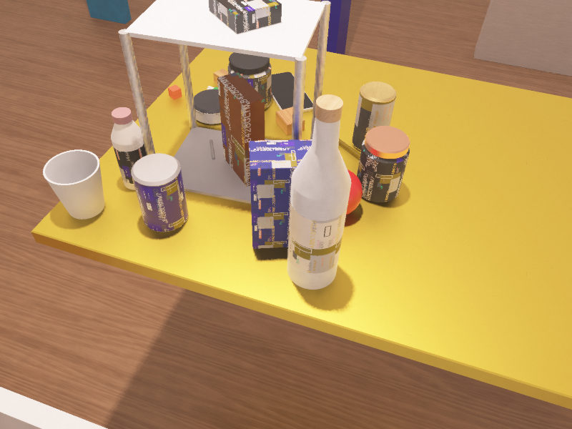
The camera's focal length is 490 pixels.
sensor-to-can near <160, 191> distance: 733 mm
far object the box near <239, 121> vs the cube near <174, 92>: the cube
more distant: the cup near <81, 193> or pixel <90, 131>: pixel <90, 131>
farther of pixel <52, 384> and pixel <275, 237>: pixel <52, 384>
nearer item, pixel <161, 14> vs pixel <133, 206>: pixel <161, 14>
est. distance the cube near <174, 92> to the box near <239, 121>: 334 mm
